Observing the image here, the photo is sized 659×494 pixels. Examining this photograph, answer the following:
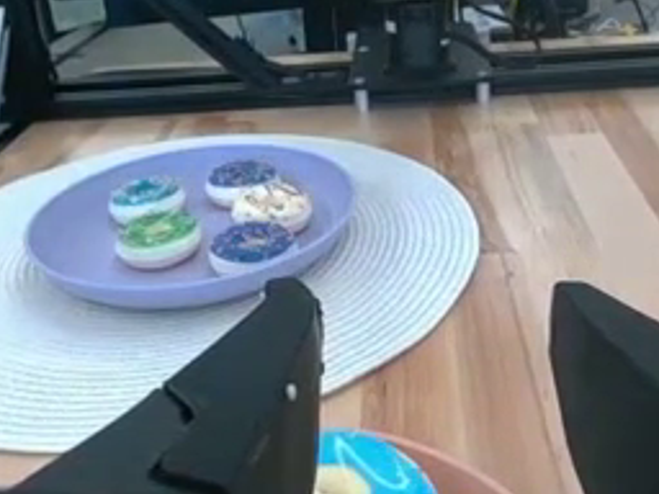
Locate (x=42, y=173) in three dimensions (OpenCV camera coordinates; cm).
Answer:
(-21.7, -5.7, 64.2)

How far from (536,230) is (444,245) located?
0.059 meters

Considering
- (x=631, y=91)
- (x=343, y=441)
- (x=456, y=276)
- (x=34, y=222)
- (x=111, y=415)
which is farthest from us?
(x=631, y=91)

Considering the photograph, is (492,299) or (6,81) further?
(6,81)

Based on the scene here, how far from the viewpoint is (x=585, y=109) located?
2.231ft

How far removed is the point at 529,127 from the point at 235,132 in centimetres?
23.9

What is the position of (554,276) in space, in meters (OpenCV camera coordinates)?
(0.122, 0.015, 0.452)

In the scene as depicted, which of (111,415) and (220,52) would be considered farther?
(220,52)

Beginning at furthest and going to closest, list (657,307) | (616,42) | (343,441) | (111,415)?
(616,42) → (657,307) → (111,415) → (343,441)

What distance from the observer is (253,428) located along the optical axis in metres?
0.070

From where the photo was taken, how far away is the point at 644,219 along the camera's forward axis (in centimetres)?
50.0

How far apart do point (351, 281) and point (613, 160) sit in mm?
236

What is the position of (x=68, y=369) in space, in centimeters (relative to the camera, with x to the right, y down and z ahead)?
(-12.4, 5.7, 41.0)

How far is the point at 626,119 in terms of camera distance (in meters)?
0.648

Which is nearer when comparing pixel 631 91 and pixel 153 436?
pixel 153 436

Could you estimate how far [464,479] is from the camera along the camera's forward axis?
291 mm

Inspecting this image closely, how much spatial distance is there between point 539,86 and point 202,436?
2.313 feet

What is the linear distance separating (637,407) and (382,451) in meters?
0.216

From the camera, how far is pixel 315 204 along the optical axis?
0.527 meters

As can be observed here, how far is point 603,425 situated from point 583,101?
0.647m

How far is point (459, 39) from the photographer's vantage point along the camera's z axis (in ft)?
2.418

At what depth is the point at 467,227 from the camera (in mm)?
503

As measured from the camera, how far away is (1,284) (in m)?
0.491
